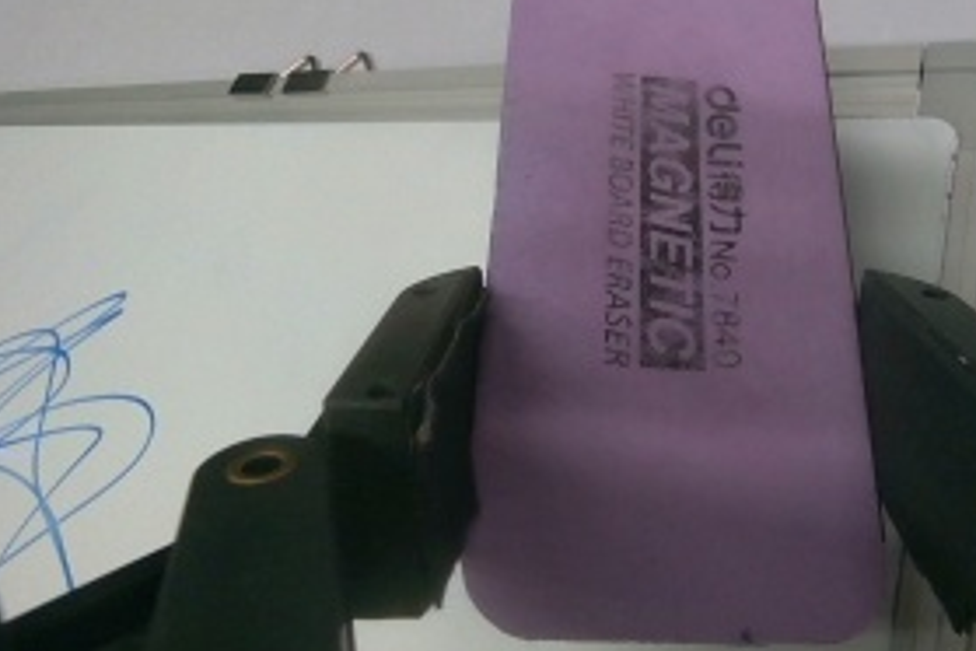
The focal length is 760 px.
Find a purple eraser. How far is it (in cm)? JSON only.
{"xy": [680, 526], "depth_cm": 8.5}
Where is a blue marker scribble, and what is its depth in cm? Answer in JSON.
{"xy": [61, 439], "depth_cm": 21.2}
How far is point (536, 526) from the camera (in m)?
0.086
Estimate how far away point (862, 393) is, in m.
0.091
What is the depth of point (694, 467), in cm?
8.7
